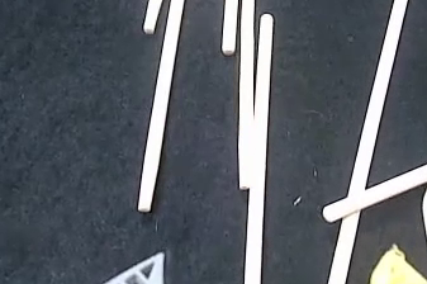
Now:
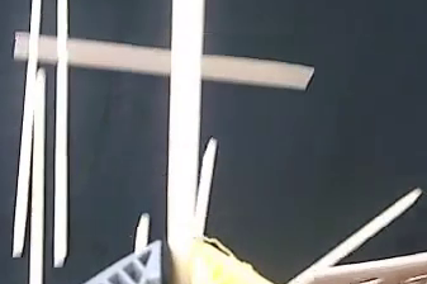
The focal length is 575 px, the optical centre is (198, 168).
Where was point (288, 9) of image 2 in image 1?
out of view
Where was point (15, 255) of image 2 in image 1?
[140, 33]
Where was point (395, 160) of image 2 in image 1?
out of view
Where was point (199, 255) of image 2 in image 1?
moved
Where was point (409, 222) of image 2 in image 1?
out of view
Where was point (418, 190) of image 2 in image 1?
out of view
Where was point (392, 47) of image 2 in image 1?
out of view
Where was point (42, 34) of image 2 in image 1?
out of view
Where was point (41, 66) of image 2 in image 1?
out of view
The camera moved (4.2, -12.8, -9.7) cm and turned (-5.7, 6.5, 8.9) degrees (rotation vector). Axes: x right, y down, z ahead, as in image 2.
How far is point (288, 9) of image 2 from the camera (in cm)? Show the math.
Same point in image 1: out of view, so can't triangulate
Depth by eye: about 42.3 cm
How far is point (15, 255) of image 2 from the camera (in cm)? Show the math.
Same point in image 1: (140, 33)
Lens distortion: small
Without the rotation = (140, 33) rotated by (5.7, -6.5, -8.9) degrees = (45, -16)
Disparity in y = -16 - 255 = -271 px
Pixels from centre = -16 - 168 = -184 px
Depth = (focal length * move down - pixels from centre * move ahead) / disparity = (575 * (-12.8) - (-184) * (-9.7)) / (-271) = (-7360 - 1784.8) / (-271) = -9144.8 / (-271) = 33.7 cm
